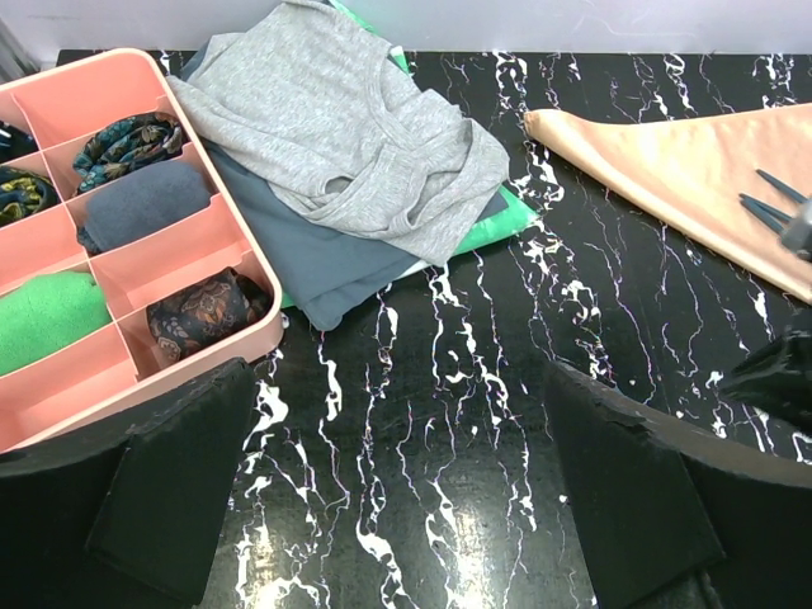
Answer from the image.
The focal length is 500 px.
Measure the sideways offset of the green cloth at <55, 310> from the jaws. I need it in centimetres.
left 25 centimetres

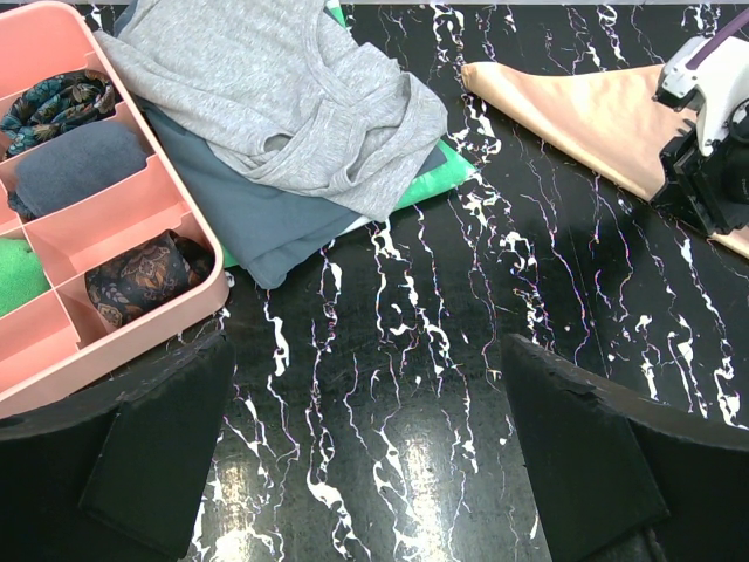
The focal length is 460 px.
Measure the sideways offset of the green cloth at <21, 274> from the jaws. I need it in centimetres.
left 25 centimetres

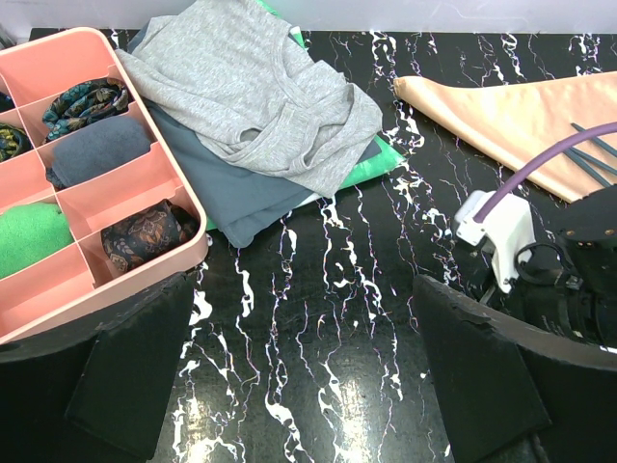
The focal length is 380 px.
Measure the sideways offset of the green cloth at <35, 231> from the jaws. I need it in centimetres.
left 25 centimetres

